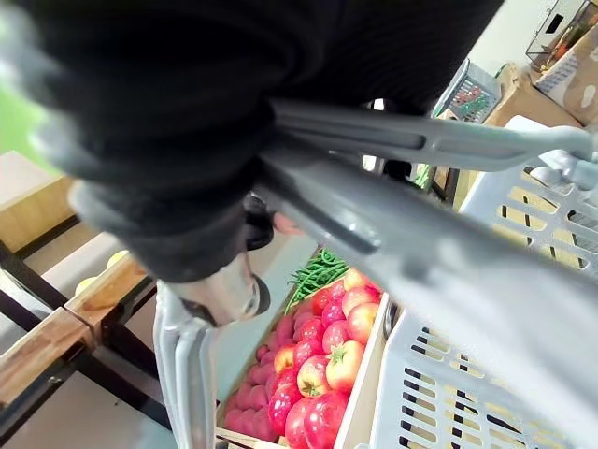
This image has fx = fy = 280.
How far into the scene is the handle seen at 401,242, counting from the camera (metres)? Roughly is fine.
~0.05 metres
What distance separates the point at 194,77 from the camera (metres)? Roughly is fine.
~0.04 metres
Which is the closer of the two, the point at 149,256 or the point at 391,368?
the point at 149,256
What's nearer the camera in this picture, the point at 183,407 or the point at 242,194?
the point at 242,194
